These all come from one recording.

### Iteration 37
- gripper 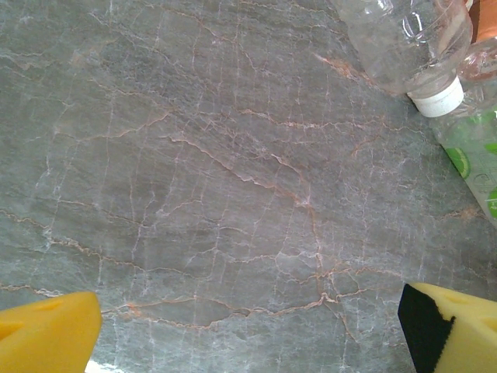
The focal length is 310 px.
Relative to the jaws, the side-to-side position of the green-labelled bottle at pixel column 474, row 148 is 0.161 metres right.
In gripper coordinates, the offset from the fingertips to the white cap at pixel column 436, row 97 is 0.131 metres right, 0.036 metres up and 0.152 metres forward.
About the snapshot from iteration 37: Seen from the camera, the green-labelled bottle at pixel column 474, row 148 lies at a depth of 0.216 metres.

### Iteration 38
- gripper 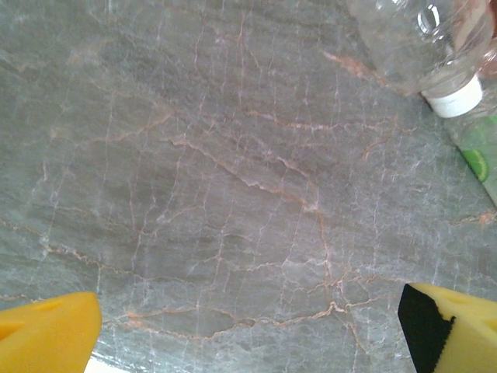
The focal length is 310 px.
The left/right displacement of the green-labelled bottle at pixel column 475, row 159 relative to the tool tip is 0.165 metres right.

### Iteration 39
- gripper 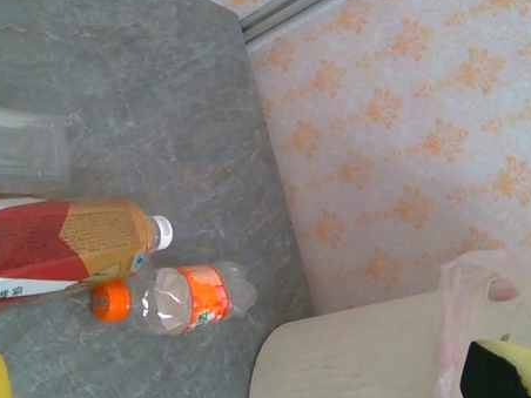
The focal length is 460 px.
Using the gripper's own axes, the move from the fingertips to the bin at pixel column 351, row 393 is 0.107 metres right, 0.270 metres down and 0.227 metres forward.

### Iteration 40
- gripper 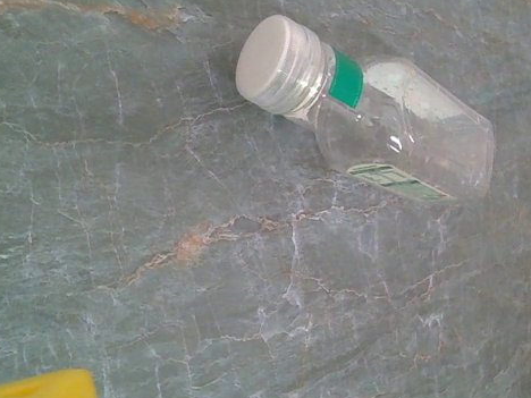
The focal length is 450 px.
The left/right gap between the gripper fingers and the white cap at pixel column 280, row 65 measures 0.015 metres left.
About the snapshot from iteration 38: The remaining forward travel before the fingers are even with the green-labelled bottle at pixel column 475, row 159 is 0.140 metres.
